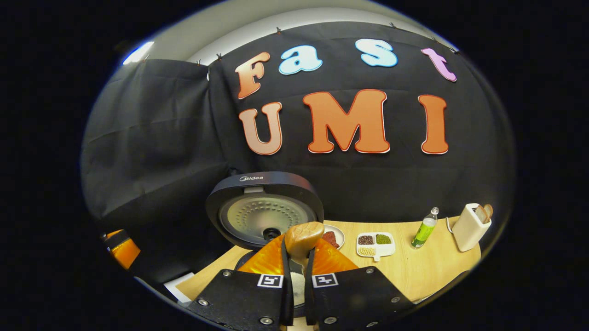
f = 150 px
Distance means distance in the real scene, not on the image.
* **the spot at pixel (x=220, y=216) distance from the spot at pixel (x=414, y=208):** 33in
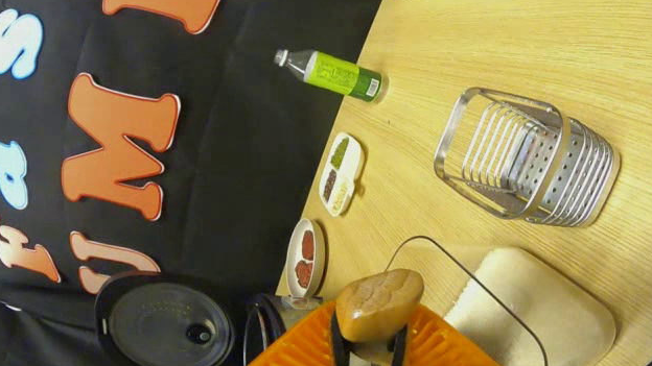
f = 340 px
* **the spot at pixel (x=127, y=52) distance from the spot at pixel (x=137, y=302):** 25in
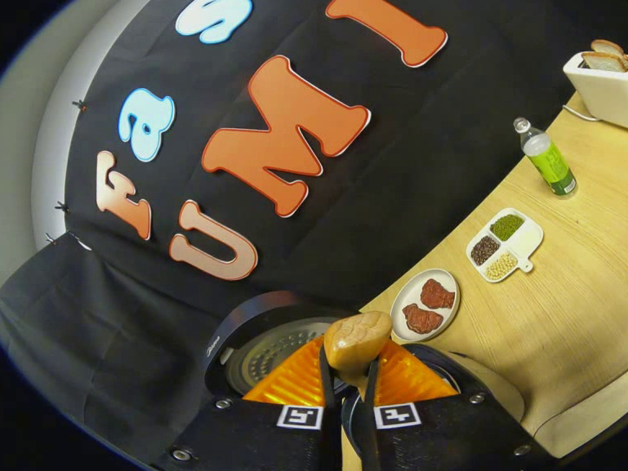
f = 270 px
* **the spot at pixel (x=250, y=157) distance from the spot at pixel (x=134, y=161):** 17in
